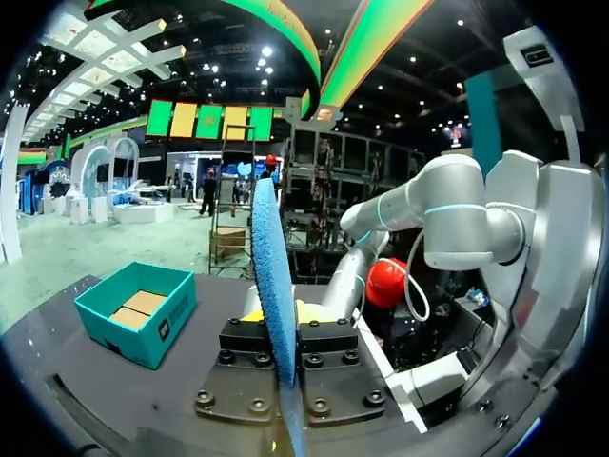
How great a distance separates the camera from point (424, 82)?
3840 millimetres

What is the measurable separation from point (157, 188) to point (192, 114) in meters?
2.95

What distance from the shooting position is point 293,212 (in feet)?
7.45

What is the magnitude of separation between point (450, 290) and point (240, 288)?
2110 millimetres

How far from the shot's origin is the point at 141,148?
520.5 centimetres

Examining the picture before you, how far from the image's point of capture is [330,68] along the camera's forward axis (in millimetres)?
3998

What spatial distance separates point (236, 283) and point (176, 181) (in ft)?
22.05

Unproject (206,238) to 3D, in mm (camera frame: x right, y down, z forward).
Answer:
(-1928, 223, 3926)

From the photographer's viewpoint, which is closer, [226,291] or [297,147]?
[226,291]

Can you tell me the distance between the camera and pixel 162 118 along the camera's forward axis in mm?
5161

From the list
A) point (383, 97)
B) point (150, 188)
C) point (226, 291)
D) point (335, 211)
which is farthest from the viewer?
point (383, 97)

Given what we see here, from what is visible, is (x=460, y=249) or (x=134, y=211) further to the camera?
(x=134, y=211)

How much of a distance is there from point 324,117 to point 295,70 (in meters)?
2.05

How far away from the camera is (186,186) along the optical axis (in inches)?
243.97

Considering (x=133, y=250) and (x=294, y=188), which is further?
(x=133, y=250)

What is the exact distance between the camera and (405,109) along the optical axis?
5.64 meters

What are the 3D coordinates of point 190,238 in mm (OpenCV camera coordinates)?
(-2250, 223, 3814)

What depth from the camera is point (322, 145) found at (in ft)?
6.83

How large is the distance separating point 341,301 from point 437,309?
1981mm

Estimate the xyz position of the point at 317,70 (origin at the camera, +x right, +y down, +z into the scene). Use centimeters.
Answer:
(49.5, -399.6, 397.6)

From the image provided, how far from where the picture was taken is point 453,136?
5030mm

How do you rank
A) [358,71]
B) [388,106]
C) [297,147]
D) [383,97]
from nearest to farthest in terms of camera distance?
[297,147], [358,71], [383,97], [388,106]

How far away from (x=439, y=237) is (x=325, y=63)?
590.5 cm
